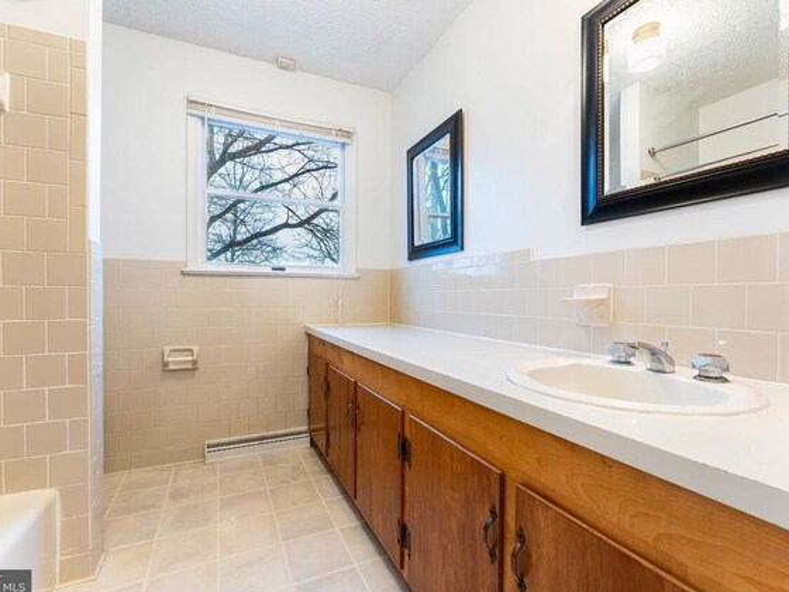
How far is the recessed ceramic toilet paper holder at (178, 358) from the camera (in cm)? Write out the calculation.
Edge pixels: (161, 358), (198, 358)
Actual size: about 22.4 cm
Size in pixels = 198 - 161 = 37 px
Focal length: about 360 px
Depth = focal length * actual size / size in pixels = 360 * 22.4 / 37 = 217.9 cm
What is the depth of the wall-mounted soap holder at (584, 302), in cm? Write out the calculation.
Edge pixels: (561, 301), (613, 301)
Actual size: about 17.4 cm
Size in pixels = 613 - 561 = 52 px
Depth = focal length * actual size / size in pixels = 360 * 17.4 / 52 = 120.5 cm
